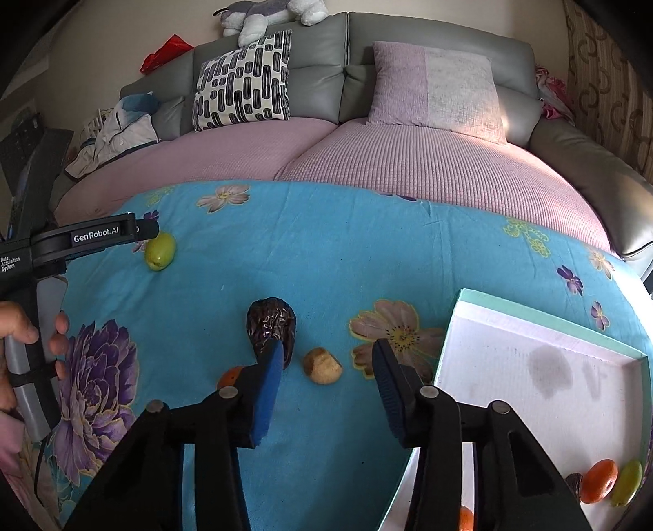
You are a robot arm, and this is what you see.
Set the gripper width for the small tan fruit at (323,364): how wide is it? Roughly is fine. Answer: Maybe 3 cm.
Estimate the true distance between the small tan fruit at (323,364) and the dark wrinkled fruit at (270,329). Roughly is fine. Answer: Around 4 cm.
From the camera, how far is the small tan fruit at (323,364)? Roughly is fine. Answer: Estimated at 15 cm.
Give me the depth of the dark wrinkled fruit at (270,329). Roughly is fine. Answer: Estimated at 17 cm.
